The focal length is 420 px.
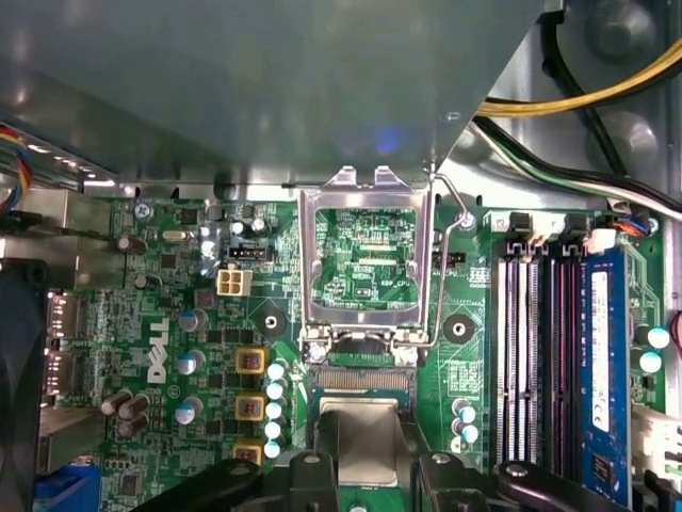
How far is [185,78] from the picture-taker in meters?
0.092

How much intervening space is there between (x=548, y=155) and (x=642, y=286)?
0.065m

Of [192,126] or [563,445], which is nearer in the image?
[192,126]

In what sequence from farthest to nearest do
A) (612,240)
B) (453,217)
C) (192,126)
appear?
(453,217) → (612,240) → (192,126)

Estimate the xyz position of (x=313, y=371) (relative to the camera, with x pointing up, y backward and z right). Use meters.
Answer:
(-0.044, -0.167, -0.011)

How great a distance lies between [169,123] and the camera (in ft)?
0.386

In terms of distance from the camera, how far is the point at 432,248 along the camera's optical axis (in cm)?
16.6

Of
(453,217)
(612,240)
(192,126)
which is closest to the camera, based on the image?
(192,126)

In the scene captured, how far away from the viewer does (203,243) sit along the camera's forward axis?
175 millimetres

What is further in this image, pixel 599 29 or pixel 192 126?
pixel 599 29

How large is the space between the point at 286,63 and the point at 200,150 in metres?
0.067

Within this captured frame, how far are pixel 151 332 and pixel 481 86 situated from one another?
15.2 cm

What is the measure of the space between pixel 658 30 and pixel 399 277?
0.159m

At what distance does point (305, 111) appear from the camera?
4.23 inches

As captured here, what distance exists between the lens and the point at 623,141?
180mm

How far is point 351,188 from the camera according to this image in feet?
0.491

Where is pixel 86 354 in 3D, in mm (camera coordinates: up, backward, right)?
(-39, -173, -106)

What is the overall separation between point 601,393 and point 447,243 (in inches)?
2.92

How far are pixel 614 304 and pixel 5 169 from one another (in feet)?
0.696

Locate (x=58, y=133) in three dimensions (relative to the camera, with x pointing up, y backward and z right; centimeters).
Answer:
(3.9, -12.8, -8.7)

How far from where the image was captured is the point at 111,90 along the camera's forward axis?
9.8 centimetres

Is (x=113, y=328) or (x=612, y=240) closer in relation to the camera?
(x=612, y=240)

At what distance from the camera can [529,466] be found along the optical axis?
0.109 meters
